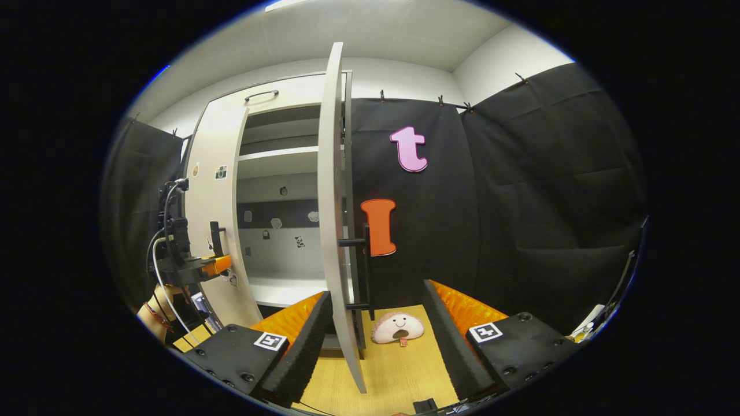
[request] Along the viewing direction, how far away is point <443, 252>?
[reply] 59.5 cm
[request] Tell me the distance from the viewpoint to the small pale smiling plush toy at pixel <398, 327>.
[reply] 31.2 cm
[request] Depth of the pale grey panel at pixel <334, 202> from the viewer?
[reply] 12.2 cm
